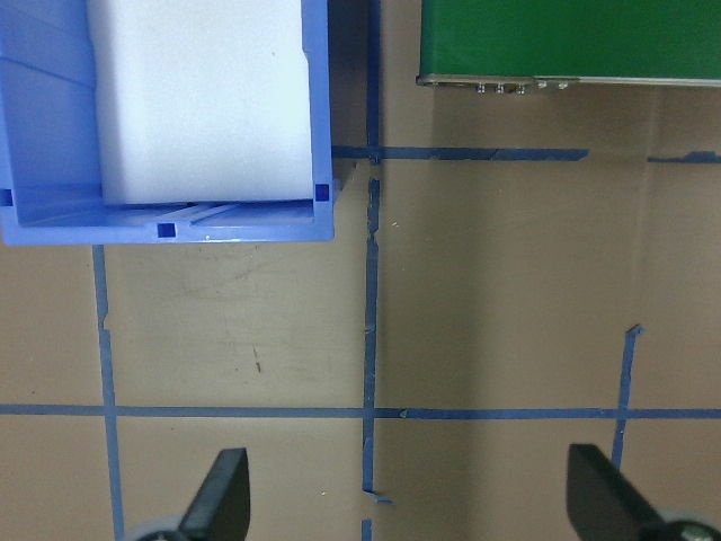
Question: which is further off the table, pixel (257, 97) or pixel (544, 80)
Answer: pixel (544, 80)

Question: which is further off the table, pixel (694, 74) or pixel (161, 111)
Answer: pixel (694, 74)

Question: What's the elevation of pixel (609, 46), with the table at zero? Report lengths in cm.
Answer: 6.6 cm

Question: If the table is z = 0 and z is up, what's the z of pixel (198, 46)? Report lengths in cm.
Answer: 3.0 cm

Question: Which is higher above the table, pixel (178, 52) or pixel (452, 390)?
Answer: pixel (178, 52)

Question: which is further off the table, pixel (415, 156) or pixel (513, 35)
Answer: pixel (513, 35)

